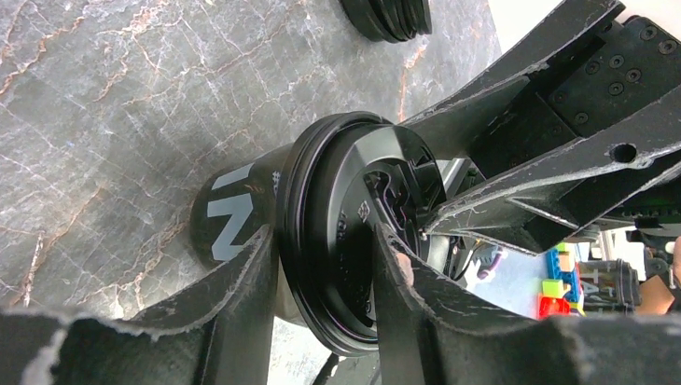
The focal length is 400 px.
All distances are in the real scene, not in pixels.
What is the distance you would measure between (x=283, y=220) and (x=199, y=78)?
4.61 inches

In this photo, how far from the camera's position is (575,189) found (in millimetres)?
187

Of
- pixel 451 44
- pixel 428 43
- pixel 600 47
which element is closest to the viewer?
pixel 600 47

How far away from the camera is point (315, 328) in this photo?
0.133 m

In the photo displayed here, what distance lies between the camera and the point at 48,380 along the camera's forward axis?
3.1 cm

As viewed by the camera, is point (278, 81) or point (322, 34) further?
point (322, 34)

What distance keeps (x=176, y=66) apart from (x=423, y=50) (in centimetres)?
27.6

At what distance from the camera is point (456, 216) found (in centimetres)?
16.4

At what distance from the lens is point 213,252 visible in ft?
0.610

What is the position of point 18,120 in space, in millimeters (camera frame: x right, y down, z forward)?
(-121, -27, 146)

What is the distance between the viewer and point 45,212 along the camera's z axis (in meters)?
0.151

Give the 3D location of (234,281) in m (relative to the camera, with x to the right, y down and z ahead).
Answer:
(-0.024, 0.020, 0.092)

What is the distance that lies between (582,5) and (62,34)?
0.733 ft

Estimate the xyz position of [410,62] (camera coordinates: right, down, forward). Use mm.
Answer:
(66, -123, 381)

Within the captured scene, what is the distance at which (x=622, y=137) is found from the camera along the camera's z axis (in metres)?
0.157

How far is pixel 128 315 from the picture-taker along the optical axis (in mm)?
174

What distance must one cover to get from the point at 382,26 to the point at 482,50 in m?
0.295

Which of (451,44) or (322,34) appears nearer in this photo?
(322,34)

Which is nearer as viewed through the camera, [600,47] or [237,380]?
[237,380]

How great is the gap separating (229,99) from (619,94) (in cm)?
19.1

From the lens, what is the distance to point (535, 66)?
0.183 metres

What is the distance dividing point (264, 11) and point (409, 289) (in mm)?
213

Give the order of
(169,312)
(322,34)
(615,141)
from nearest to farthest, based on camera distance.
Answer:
(169,312) < (615,141) < (322,34)
